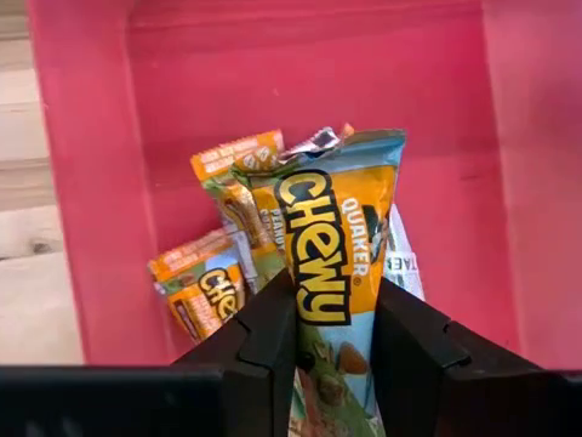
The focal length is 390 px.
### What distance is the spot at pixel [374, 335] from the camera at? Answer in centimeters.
8.4 cm

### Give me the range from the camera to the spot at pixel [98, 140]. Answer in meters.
0.169 m

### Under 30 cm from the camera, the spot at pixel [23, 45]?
yes

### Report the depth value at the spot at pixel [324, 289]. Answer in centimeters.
8.1 cm

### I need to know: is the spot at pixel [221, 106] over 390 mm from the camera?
no

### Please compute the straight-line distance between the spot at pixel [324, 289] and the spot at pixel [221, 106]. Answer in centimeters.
12.5 cm

